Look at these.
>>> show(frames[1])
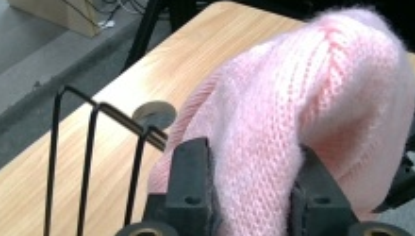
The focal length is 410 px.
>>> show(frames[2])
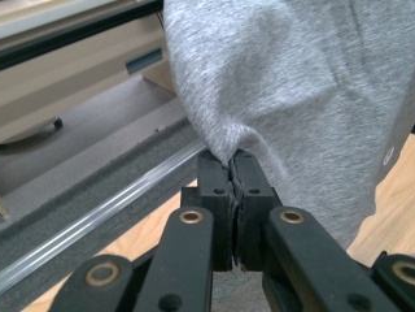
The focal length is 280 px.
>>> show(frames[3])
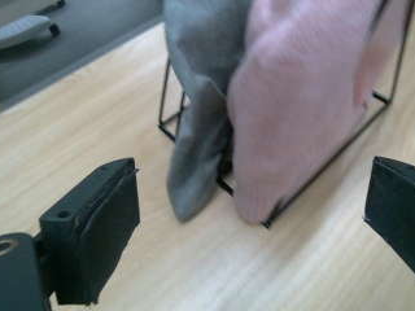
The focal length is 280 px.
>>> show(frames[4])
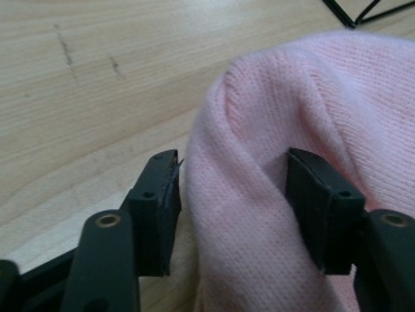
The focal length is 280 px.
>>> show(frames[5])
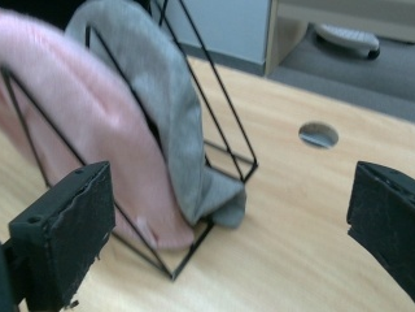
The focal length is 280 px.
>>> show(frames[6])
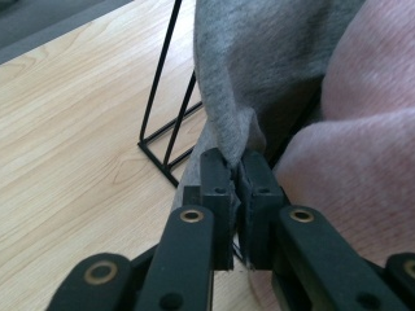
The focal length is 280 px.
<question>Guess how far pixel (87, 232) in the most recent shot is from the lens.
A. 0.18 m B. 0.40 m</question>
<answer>A</answer>
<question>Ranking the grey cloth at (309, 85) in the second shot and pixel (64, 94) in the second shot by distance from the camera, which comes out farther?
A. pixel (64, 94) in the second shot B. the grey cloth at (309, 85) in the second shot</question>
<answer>A</answer>
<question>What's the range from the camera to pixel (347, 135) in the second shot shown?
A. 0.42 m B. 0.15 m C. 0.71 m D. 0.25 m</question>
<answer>B</answer>
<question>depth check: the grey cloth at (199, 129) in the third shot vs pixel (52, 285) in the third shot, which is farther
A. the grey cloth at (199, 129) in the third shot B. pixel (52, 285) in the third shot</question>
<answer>A</answer>
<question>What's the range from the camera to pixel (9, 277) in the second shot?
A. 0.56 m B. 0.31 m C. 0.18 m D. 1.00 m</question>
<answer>D</answer>
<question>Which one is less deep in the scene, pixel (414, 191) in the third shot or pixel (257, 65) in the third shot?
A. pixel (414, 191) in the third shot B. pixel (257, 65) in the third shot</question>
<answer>A</answer>
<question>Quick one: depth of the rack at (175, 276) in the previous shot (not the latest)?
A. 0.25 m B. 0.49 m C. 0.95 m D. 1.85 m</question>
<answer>A</answer>
